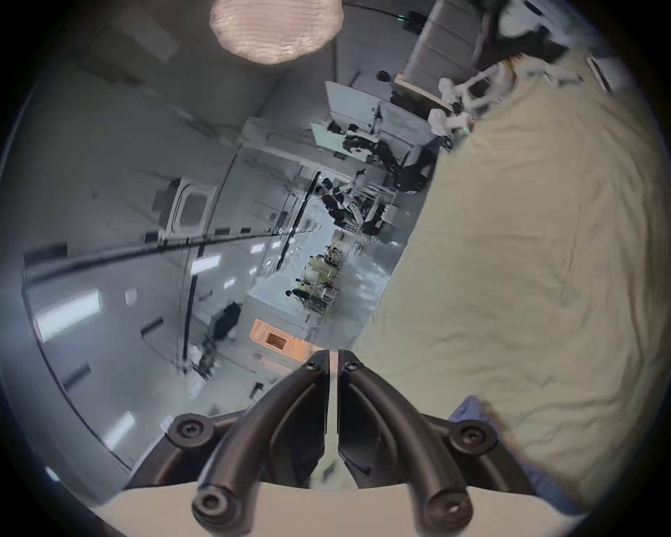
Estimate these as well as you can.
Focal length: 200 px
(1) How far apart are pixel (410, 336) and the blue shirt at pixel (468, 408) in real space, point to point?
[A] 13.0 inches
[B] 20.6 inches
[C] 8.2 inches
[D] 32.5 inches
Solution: A
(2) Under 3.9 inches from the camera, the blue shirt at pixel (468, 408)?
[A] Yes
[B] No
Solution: B
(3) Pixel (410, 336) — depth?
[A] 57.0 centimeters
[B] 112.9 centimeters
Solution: A
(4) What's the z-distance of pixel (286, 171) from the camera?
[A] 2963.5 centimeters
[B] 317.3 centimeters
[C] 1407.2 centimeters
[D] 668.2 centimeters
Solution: D
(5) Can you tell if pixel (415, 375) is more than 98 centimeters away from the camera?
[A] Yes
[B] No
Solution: B
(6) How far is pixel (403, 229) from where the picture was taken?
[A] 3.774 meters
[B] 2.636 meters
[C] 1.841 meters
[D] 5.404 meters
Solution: B
